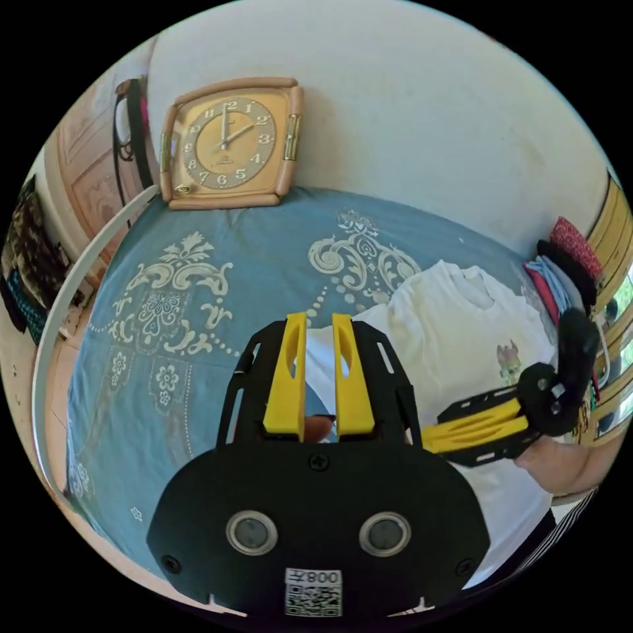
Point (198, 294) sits 254 mm from the camera.
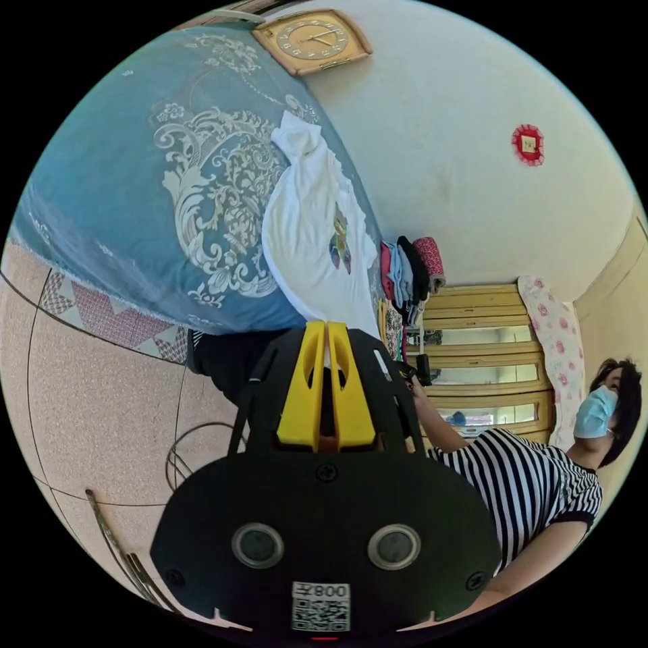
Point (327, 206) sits 482 mm from the camera.
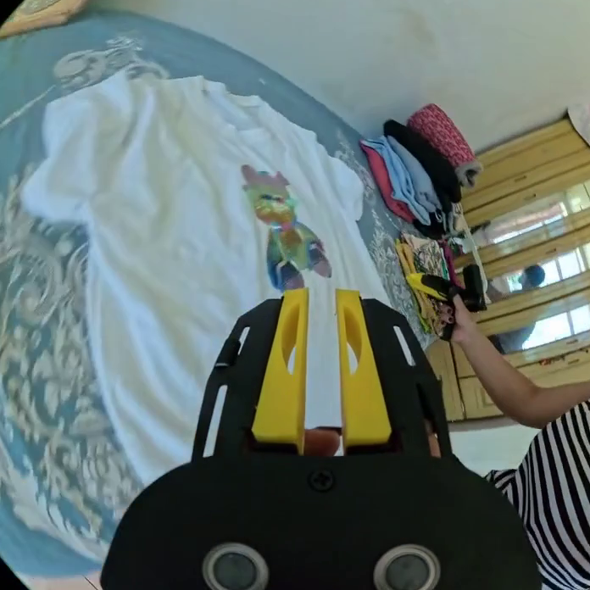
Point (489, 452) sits 1167 mm from the camera.
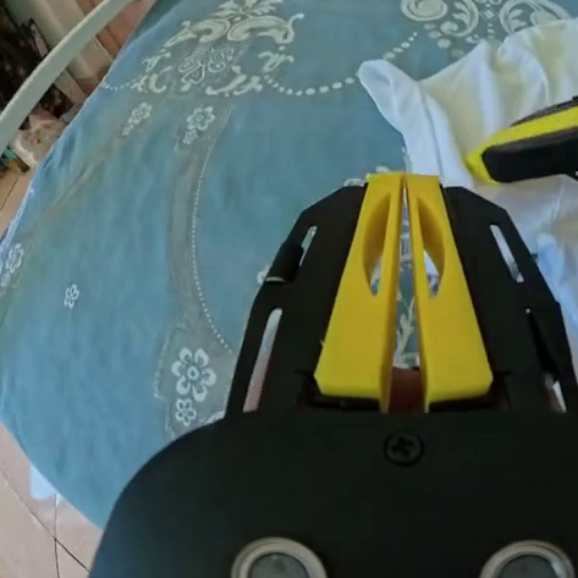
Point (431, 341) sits 70 mm from the camera.
